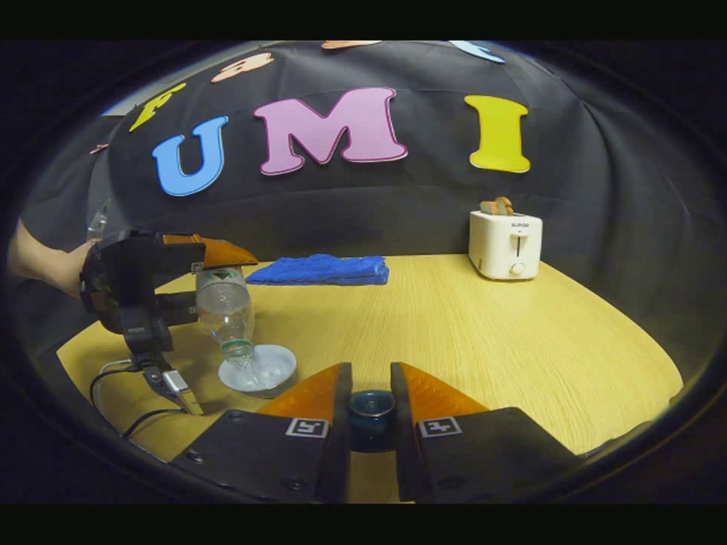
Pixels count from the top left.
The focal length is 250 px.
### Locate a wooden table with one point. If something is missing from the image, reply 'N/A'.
[489, 332]

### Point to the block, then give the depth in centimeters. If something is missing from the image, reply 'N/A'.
N/A

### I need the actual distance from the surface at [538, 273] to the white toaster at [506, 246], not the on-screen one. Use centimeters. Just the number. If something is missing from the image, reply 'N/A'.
15.3

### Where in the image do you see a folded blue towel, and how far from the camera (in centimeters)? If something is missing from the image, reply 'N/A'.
[318, 269], 58.7 cm

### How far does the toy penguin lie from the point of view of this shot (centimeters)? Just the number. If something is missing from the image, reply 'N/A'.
N/A

